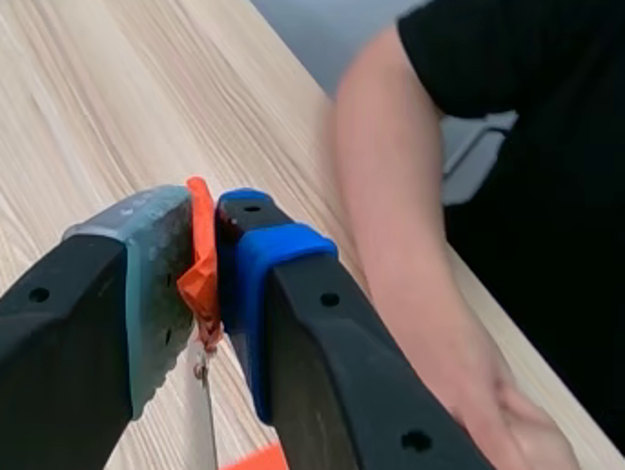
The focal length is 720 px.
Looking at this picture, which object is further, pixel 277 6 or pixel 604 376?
pixel 277 6

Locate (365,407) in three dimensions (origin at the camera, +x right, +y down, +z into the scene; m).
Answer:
(0.005, 0.017, 0.071)

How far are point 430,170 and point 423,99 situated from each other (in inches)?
2.76

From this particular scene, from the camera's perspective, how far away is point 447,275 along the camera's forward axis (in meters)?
0.506

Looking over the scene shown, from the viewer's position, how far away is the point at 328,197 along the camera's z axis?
595mm

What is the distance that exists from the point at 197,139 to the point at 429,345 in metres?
0.263

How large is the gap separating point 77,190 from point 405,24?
1.017 feet

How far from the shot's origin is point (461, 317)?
47.7cm

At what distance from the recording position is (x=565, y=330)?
0.610 m

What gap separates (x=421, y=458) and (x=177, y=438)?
40.2 cm

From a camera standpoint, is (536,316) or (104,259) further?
(536,316)

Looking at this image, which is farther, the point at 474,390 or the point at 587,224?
the point at 587,224

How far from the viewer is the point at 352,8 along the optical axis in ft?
2.902

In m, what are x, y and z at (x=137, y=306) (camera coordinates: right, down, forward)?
(-0.026, 0.011, 0.105)

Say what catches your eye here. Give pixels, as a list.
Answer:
- plate [203, 443]

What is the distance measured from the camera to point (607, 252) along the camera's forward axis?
1.828 feet

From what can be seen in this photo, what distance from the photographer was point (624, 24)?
0.500 meters

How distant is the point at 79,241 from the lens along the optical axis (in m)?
0.099
